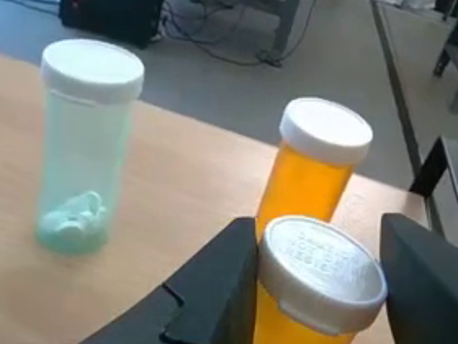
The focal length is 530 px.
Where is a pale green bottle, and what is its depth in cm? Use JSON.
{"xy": [84, 146], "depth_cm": 14.5}
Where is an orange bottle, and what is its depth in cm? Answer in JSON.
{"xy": [305, 171], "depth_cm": 15.2}
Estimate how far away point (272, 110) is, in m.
2.507
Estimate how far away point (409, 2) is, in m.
4.742
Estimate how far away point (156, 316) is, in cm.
6.5
